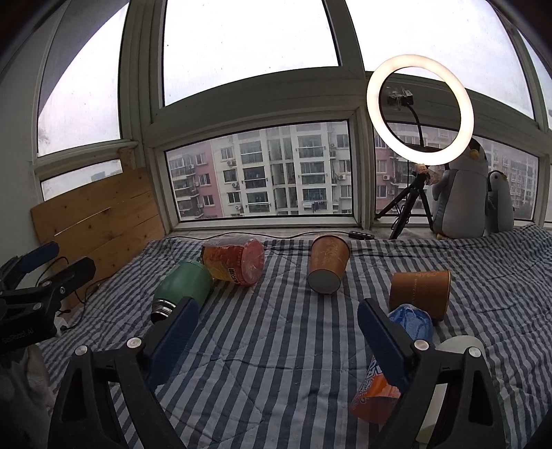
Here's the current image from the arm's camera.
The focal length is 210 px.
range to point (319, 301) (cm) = 31.8
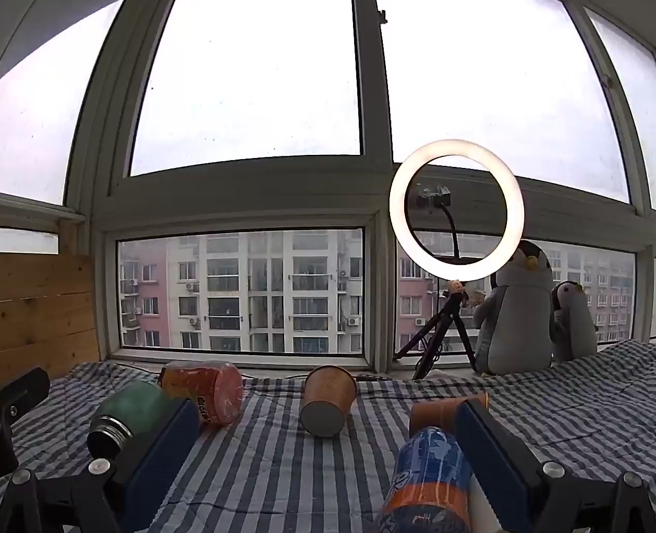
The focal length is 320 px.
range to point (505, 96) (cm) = 71.9
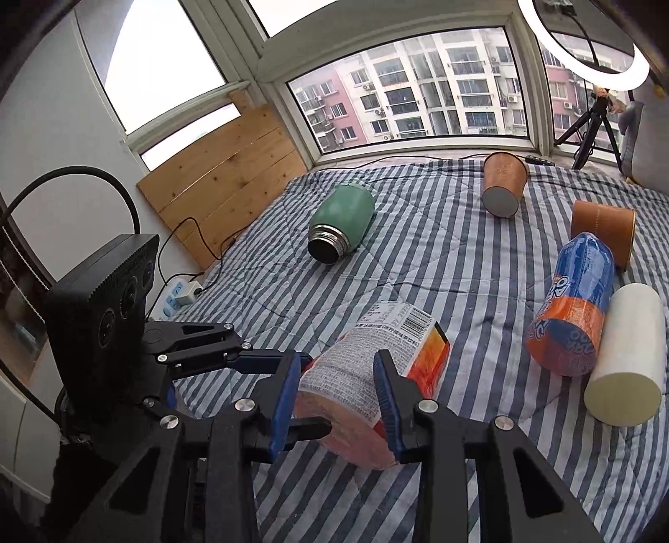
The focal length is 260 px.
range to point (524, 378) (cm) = 16.2
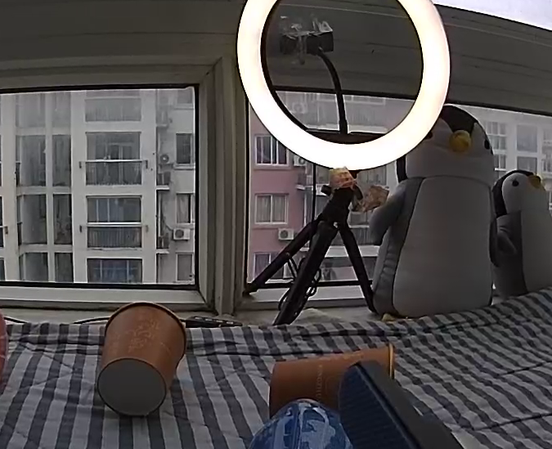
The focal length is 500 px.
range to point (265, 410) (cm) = 39.3
